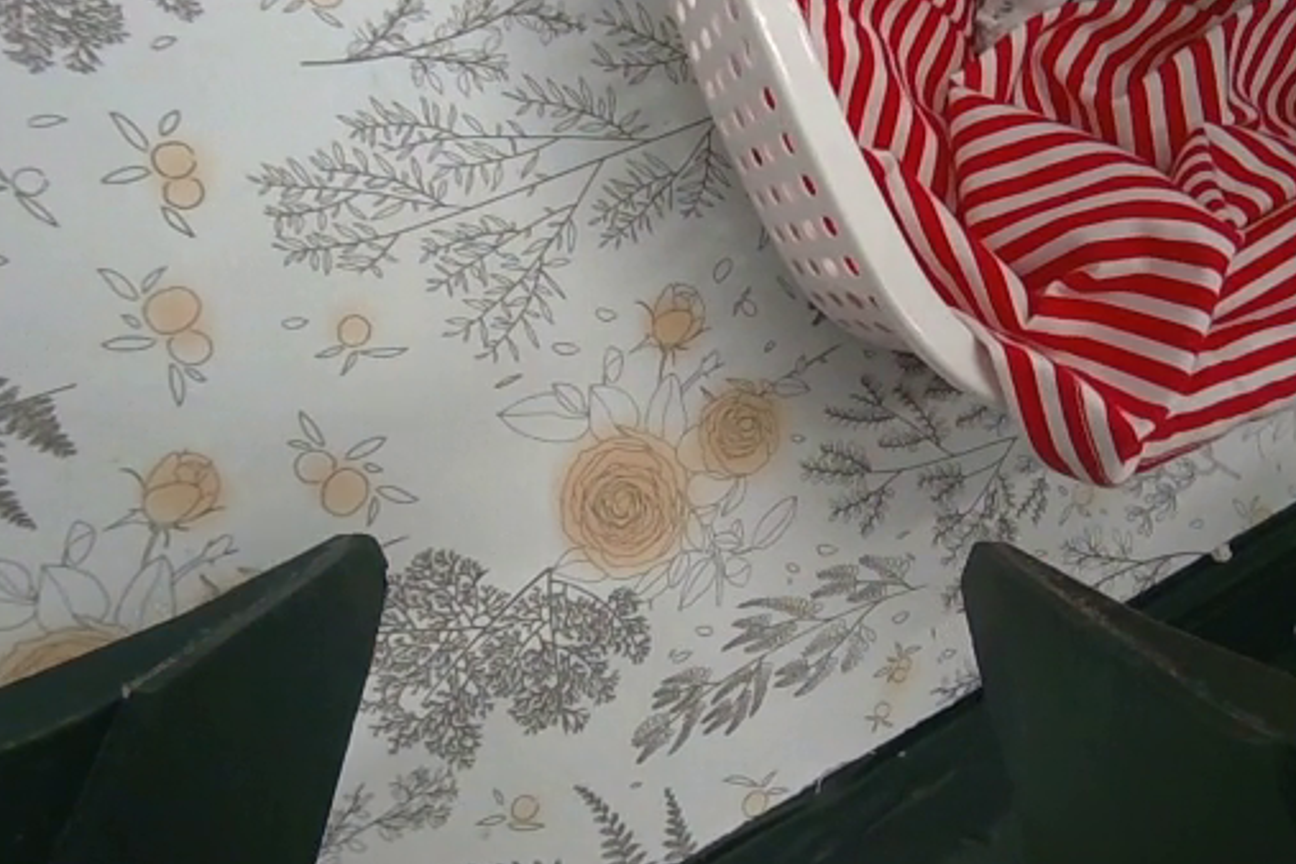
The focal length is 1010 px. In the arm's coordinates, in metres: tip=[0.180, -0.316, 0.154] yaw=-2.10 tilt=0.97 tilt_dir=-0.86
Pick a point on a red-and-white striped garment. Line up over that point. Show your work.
Red-and-white striped garment: pixel (1123, 182)
Where the gripper would land: (462, 514)
Error right in the image: about 0.137 m
Error up in the image: about 0.084 m
Image right, in the arm's axes = (cos(yaw), sin(yaw)) = (cos(-2.10), sin(-2.10)) = (-0.505, -0.863)
Image up, in the arm's axes = (-sin(yaw), cos(yaw)) = (0.863, -0.505)
Move = error right * image right + error up * image up = 0.137 * (-0.505, -0.863) + 0.084 * (0.863, -0.505) = (0.003, -0.161) m
New position = tip + move = (0.180, -0.316) + (0.003, -0.161) = (0.183, -0.477) m
Distance to move = sqrt(0.003^2 + (-0.161)^2) = 0.161 m
Lined up already (within 0.02 m)? 0.161 >= 0.02, so no
